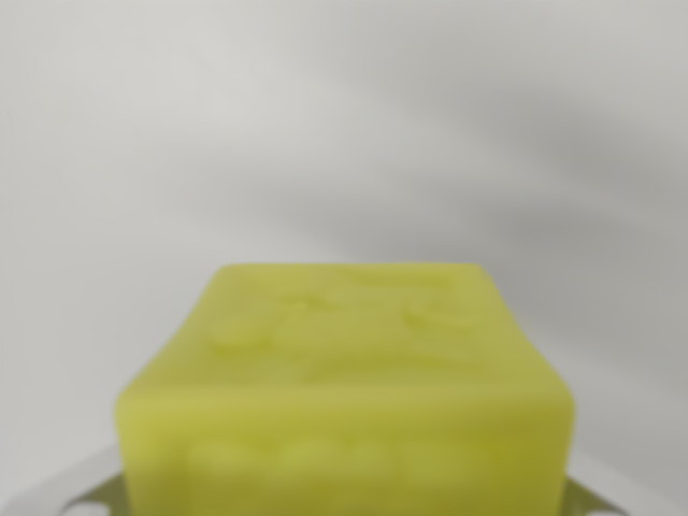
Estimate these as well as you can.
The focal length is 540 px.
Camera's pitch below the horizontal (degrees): 73 degrees
